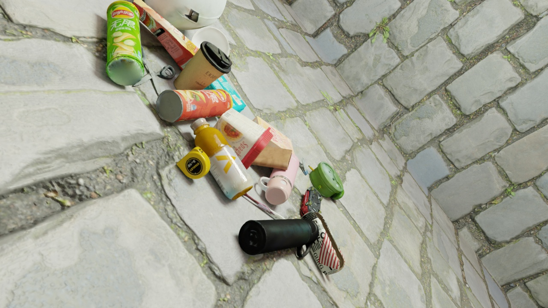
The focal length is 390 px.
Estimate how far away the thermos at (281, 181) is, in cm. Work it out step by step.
Edge pixels: (262, 189), (299, 160)
Actual size across the view: about 12.4 cm
Size in the image = sqrt((299 - 262)^2 + (189 - 160)^2) = 47 px
Distance from the camera = focal length * actual size / size in the image = 390 * 12.4 / 47 = 102.9 cm
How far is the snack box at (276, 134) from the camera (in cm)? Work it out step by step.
Edge pixels: (256, 116), (292, 152)
Actual size across the view: about 15.4 cm
Size in the image = sqrt((292 - 256)^2 + (152 - 116)^2) = 51 px
Distance from the camera = focal length * actual size / size in the image = 390 * 15.4 / 51 = 117.8 cm
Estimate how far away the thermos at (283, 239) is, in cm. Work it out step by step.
Edge pixels: (237, 237), (318, 235)
Actual size across the view: about 17.8 cm
Size in the image = sqrt((318 - 237)^2 + (237 - 235)^2) = 81 px
Distance from the camera = focal length * actual size / size in the image = 390 * 17.8 / 81 = 85.7 cm
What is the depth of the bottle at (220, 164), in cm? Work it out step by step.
Edge pixels: (195, 120), (243, 195)
Actual size across the view: about 19.2 cm
Size in the image = sqrt((243 - 195)^2 + (195 - 120)^2) = 89 px
Distance from the camera = focal length * actual size / size in the image = 390 * 19.2 / 89 = 84.1 cm
